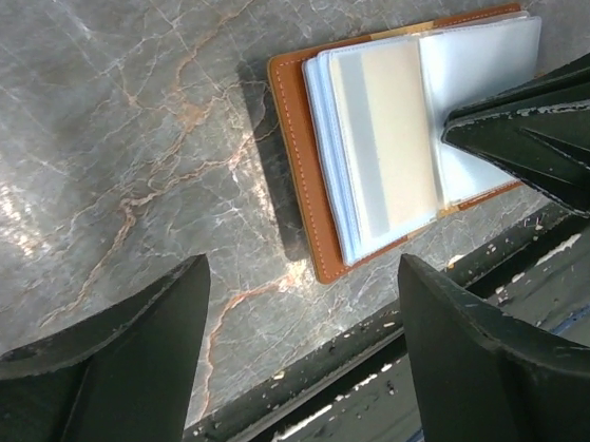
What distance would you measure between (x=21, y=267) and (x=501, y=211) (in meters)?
0.254

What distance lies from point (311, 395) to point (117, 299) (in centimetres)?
12.2

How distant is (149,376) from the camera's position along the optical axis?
93 millimetres

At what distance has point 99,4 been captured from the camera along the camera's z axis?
17.3 cm

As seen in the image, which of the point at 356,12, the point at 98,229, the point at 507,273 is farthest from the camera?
the point at 507,273

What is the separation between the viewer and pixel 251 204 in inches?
8.39

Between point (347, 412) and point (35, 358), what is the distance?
219 mm

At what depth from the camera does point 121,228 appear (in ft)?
0.634

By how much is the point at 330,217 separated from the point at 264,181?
35mm

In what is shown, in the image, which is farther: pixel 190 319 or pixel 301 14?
pixel 301 14

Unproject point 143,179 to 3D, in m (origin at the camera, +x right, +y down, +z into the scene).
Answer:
(-0.063, -0.017, 0.192)

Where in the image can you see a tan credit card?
[398, 129]

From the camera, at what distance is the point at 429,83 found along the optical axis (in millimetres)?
226

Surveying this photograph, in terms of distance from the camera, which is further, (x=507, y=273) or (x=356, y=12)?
(x=507, y=273)

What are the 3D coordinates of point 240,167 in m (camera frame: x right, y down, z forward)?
(-0.025, -0.024, 0.207)

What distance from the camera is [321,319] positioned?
24.2cm

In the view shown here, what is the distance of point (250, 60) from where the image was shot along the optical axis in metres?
0.199

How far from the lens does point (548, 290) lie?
1.012 feet
